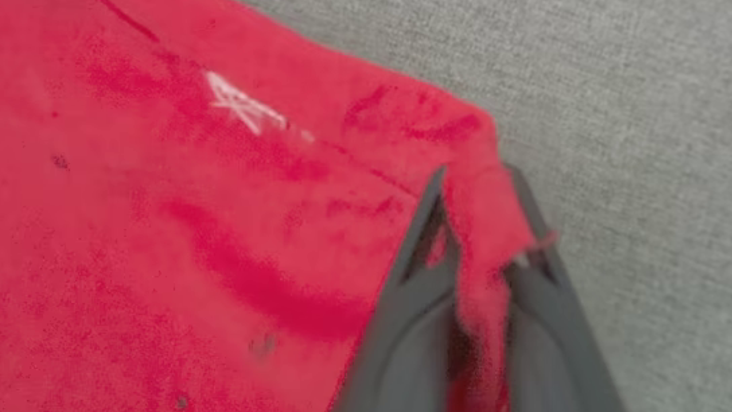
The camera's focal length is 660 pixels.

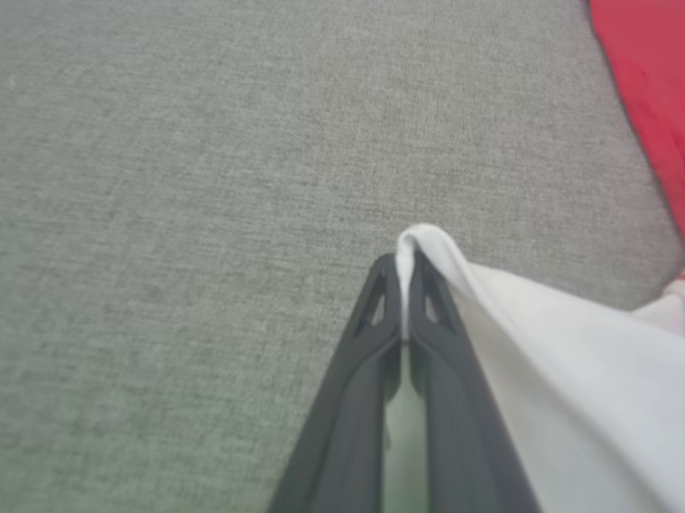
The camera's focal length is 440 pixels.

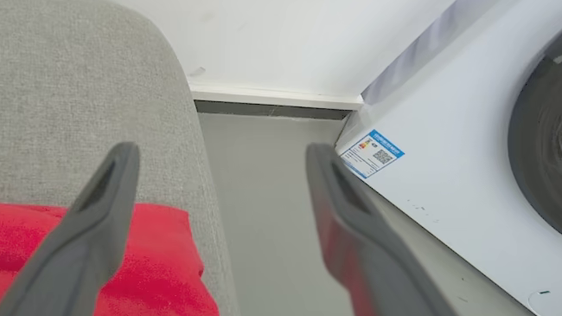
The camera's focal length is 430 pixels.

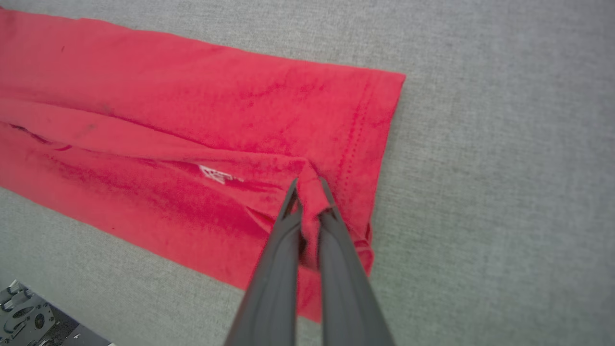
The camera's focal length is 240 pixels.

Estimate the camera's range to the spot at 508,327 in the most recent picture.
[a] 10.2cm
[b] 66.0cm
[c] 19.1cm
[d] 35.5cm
a
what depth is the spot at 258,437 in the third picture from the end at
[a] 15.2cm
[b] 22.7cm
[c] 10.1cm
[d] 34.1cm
c
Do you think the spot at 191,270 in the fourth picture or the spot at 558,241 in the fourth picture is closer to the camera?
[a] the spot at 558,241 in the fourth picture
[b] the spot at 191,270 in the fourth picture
a
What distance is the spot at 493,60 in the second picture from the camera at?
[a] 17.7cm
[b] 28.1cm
a
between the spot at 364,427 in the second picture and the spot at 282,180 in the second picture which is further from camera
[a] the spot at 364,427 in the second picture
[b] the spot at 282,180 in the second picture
b
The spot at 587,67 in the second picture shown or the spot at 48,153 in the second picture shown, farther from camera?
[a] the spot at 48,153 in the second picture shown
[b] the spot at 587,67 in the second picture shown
b
